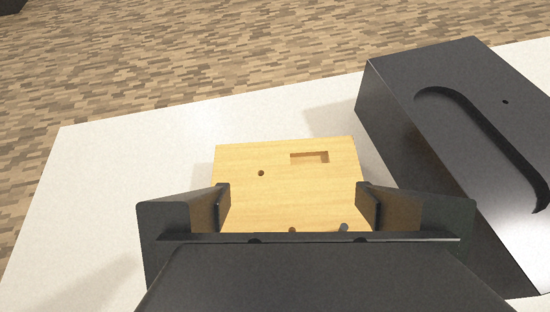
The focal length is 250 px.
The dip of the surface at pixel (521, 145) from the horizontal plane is 0°.
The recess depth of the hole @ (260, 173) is 0.9 centimetres.
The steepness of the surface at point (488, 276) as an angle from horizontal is 90°.
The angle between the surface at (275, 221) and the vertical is 90°.
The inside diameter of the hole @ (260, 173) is 0.6 centimetres.
